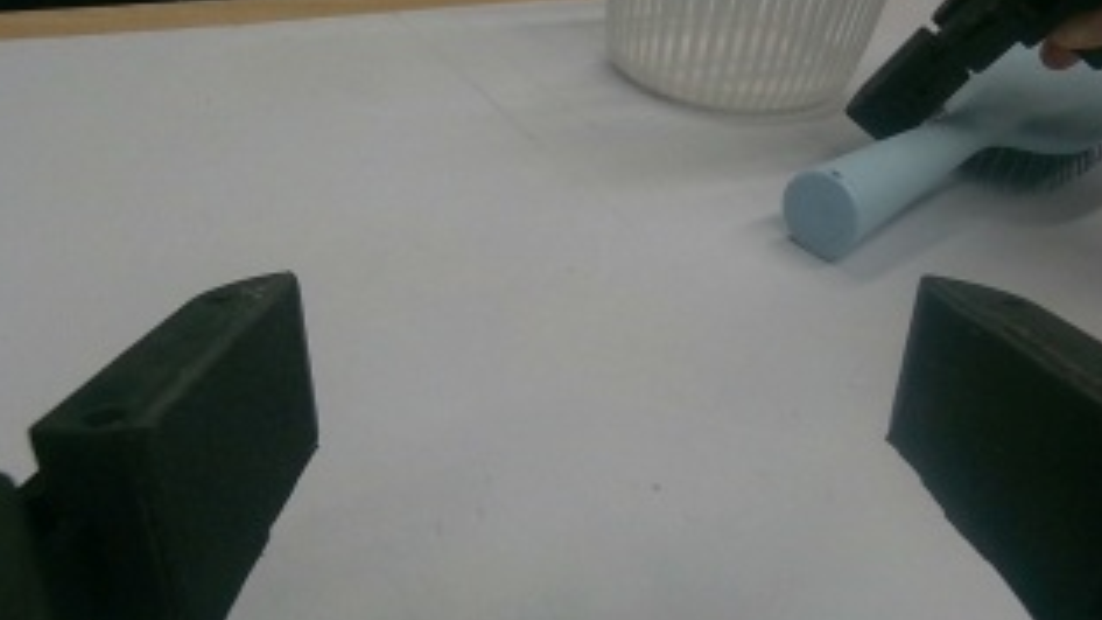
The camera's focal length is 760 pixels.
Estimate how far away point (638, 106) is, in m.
0.34
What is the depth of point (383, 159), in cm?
28.2
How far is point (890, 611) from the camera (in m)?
0.16
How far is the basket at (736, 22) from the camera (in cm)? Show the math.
Actual span ≈ 11.7 cm
Edges: (610, 29), (872, 29)
Apparent span = 872 - 610 = 262 px
Distance from the camera = focal length · actual span / apparent span = 760 · 11.7 / 262 = 33.9 cm
